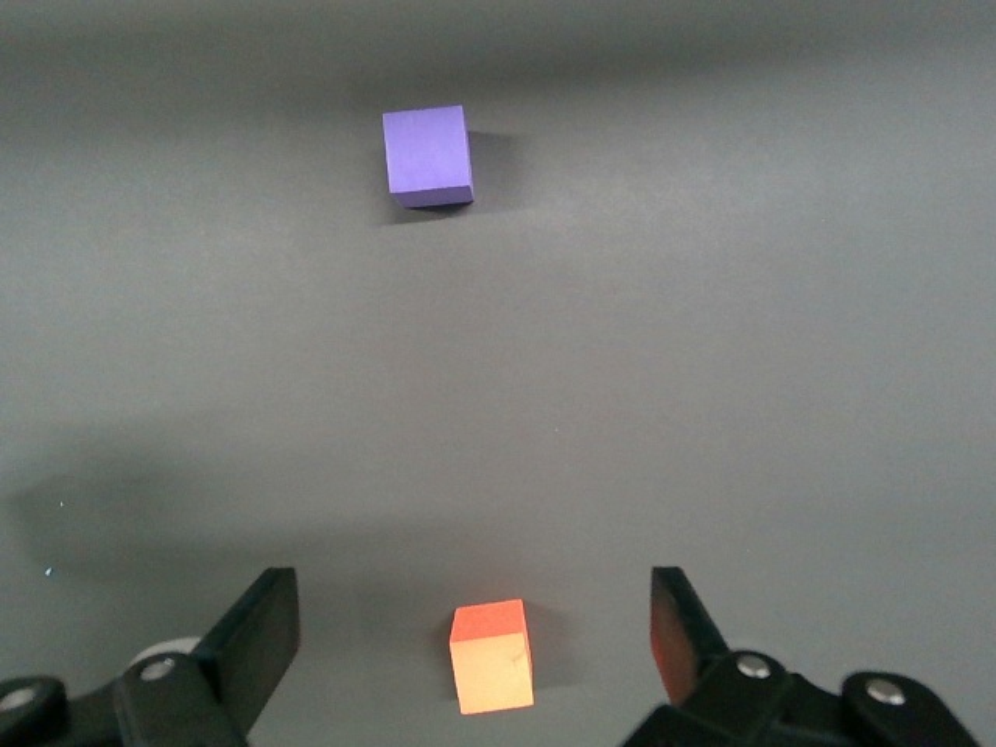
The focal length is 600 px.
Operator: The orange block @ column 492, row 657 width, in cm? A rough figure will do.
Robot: 6
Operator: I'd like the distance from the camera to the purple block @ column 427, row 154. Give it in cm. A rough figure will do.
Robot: 45
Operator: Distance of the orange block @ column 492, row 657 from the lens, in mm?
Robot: 487
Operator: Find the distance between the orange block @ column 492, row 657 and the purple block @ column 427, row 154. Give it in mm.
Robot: 398
